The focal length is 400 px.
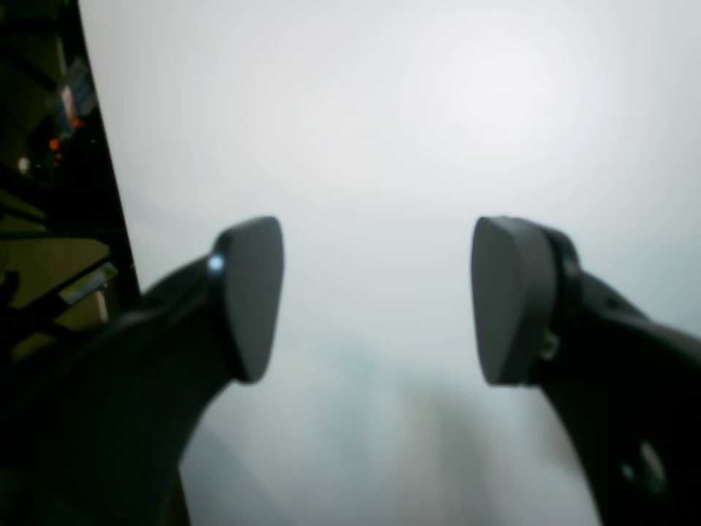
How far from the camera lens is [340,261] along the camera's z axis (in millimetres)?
245

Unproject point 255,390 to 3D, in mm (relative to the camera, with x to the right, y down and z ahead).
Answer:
(-67, 91, 288)

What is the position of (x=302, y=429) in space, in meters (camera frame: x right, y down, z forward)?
(-0.031, 0.109, 0.262)

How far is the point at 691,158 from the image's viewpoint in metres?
0.145

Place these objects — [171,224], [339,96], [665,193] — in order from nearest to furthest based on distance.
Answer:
[665,193]
[339,96]
[171,224]

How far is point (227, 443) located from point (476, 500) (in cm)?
19.1

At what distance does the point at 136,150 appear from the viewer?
14.48 inches

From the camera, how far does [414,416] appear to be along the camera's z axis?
215 mm

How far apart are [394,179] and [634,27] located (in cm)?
12.6

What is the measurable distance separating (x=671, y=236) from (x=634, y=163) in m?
0.034

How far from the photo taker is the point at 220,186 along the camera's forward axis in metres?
0.308

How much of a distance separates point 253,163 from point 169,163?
3.78 inches

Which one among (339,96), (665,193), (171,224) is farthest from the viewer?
(171,224)

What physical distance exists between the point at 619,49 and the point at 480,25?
2.62 inches

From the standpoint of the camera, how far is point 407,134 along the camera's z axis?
21.8 centimetres

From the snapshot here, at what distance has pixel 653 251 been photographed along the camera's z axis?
0.499 feet

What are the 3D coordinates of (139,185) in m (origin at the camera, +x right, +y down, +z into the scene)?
(-0.185, -0.068, 0.365)

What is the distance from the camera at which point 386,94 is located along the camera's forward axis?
8.93 inches

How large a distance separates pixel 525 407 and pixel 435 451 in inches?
2.22

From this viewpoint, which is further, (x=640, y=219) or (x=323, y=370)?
(x=323, y=370)

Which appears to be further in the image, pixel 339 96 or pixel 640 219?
pixel 339 96

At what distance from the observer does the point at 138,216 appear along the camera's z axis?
0.365 meters
